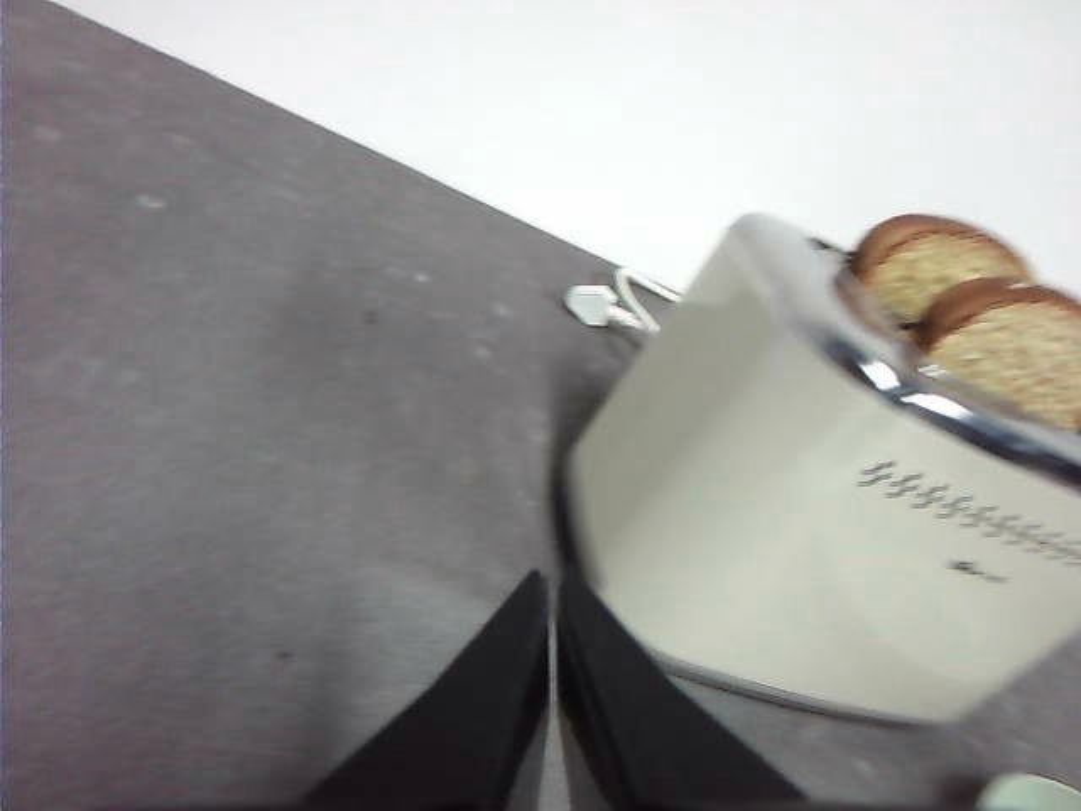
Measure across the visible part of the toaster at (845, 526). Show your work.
True size ≈ 24.8 cm
Edges: (629, 370), (1034, 663)
Size in pixels = √((1034 − 629)² + (663 − 370)²) = 500 px
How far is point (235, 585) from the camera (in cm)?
29.7
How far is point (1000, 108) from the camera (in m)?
0.741
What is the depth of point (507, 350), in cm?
54.6
